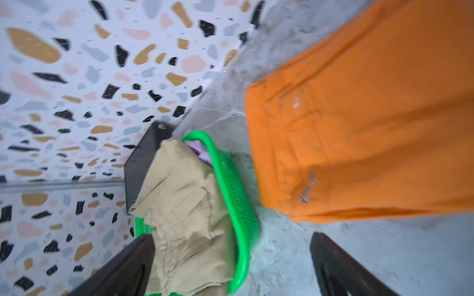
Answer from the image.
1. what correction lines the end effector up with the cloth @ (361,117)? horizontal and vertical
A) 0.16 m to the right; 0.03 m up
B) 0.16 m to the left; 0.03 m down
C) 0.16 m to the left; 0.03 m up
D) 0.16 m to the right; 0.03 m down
A)
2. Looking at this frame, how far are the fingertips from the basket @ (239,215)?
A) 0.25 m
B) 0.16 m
B)
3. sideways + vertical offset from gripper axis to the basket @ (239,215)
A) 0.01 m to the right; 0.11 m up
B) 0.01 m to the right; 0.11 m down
B)
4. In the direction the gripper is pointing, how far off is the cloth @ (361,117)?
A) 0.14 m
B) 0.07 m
A)
